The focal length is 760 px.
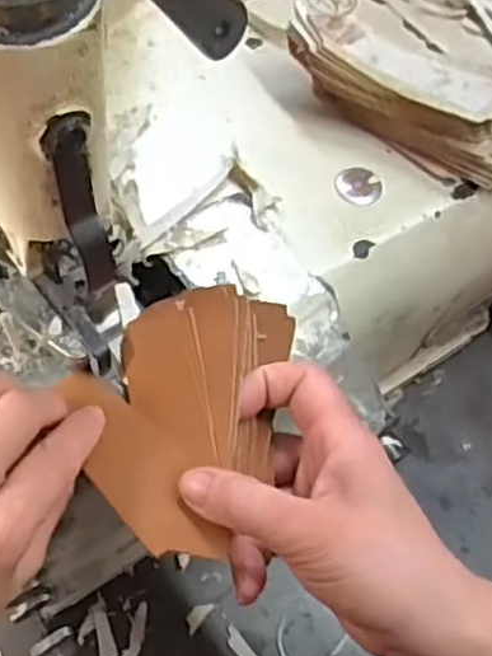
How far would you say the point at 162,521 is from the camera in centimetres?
29.0

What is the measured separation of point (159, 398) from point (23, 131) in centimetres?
13.3

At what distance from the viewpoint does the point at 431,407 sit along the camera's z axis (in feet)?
1.686

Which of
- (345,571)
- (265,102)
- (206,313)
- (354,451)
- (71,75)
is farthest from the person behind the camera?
(265,102)

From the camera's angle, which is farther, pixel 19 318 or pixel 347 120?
pixel 347 120

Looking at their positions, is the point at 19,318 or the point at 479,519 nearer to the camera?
the point at 19,318

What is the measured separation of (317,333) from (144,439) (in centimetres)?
11.1

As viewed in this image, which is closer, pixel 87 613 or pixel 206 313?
pixel 206 313

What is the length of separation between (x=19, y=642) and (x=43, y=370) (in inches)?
6.85

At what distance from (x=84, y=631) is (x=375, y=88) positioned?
0.334m

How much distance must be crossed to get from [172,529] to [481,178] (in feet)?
0.833

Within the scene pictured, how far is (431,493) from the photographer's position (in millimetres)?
490

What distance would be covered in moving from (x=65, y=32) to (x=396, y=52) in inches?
9.97

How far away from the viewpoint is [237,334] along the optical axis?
329 mm

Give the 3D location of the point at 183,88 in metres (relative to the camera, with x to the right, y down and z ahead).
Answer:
(-0.037, -0.133, 0.441)

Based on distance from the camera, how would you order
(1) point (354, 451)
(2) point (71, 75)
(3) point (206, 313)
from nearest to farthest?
(2) point (71, 75) → (1) point (354, 451) → (3) point (206, 313)

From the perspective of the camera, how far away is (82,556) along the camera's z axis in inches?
16.08

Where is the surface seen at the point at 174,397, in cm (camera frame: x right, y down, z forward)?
(-3.1, 3.0, 32.5)

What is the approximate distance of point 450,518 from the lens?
1.587ft

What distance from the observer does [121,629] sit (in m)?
0.417

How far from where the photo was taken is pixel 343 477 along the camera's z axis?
0.295 metres

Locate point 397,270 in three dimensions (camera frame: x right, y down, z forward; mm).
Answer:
(76, -28, 411)

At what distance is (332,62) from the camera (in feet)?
1.369
